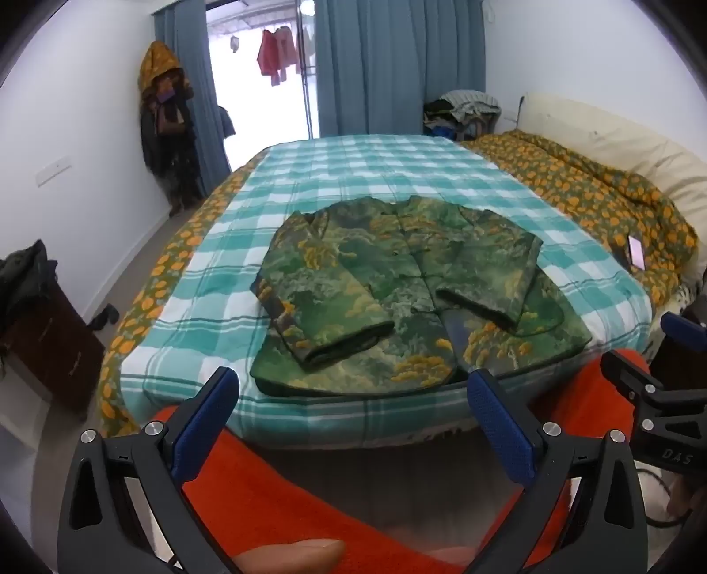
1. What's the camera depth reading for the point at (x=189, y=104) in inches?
~71 inches
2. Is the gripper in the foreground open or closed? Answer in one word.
Open
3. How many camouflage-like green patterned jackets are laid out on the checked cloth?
There is one jacket laid out on the checked cloth.
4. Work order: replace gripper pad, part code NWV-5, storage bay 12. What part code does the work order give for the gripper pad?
The part code is NWV-5.
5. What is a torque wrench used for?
A torque wrench is used to tighten bolts or nuts to a specific torque.
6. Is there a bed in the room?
Yes, there is a bed in the room.
